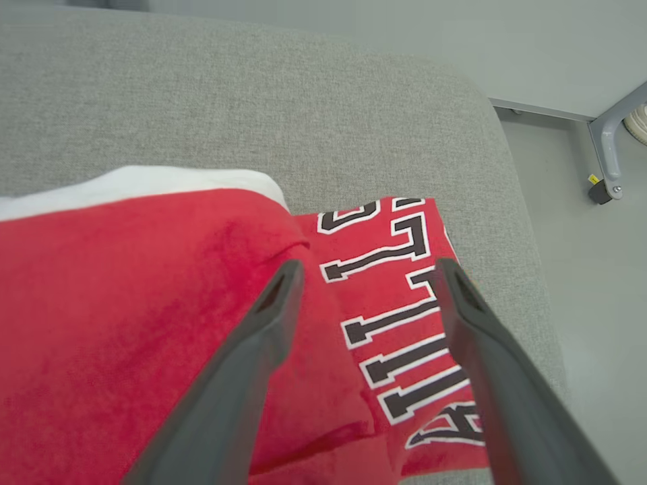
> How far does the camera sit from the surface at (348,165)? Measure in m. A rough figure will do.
About 0.20 m.
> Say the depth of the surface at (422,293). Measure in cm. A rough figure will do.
Maybe 15 cm.
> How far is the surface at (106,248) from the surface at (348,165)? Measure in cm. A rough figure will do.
Roughly 13 cm in a straight line.
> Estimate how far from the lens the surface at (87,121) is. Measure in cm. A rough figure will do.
Roughly 18 cm.
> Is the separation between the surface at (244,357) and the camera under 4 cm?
nope
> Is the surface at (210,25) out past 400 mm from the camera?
nope
